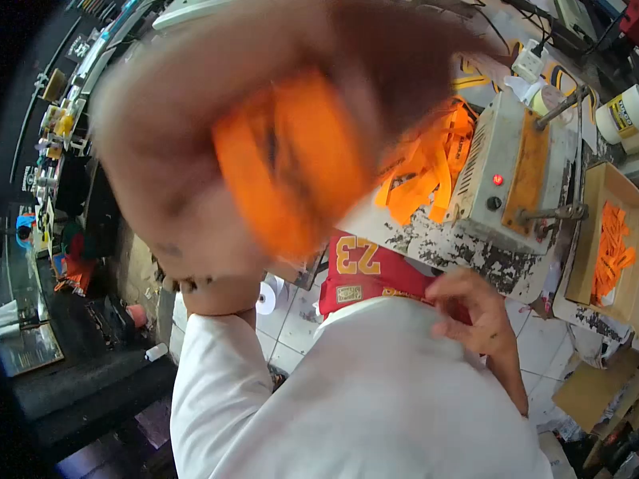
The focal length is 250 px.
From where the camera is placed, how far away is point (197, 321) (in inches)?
9.19

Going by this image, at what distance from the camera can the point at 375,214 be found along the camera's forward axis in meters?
0.356

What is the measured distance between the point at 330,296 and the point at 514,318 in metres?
1.162

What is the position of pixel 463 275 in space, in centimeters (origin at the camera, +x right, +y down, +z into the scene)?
(16.2, 4.2, 24.4)

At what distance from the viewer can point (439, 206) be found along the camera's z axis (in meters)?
0.332

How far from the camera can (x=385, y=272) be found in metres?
0.524

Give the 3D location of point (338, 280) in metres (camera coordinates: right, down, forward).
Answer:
(0.042, 0.093, 0.551)

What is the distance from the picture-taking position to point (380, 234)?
14.06 inches

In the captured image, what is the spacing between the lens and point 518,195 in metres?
0.194

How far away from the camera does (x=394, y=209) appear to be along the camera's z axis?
351 millimetres

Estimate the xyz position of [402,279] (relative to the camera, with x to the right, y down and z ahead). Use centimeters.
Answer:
(17.9, 8.7, 51.0)

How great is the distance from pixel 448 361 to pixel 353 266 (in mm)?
324

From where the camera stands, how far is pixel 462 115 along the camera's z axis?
0.275 metres

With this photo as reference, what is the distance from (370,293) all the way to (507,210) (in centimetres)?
36.3

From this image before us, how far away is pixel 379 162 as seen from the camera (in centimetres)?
35.2
